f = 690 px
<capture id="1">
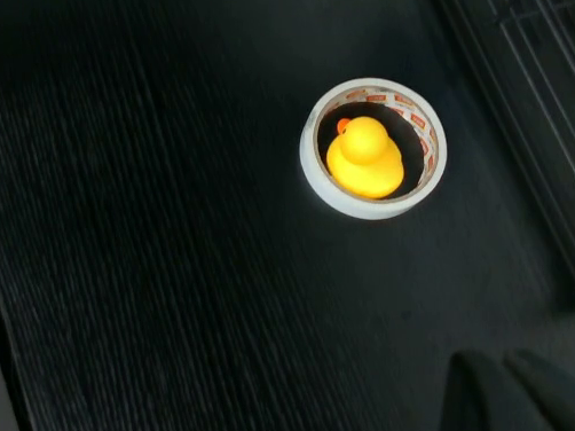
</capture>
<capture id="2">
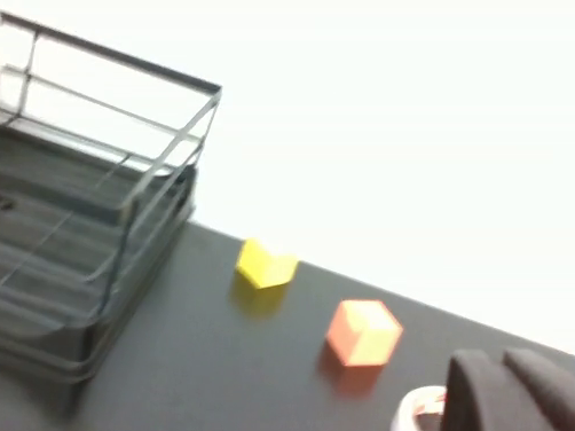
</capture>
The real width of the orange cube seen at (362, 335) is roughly 5.6cm.
